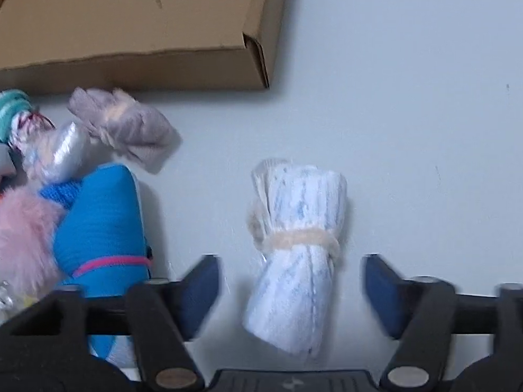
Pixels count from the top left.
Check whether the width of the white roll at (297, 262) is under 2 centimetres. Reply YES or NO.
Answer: NO
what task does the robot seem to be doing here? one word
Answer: Picking
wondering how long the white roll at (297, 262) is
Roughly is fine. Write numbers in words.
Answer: eight centimetres
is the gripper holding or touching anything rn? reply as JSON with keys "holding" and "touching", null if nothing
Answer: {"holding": null, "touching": null}
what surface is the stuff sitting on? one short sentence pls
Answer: Everything is on a plain, smooth, light grey surface.
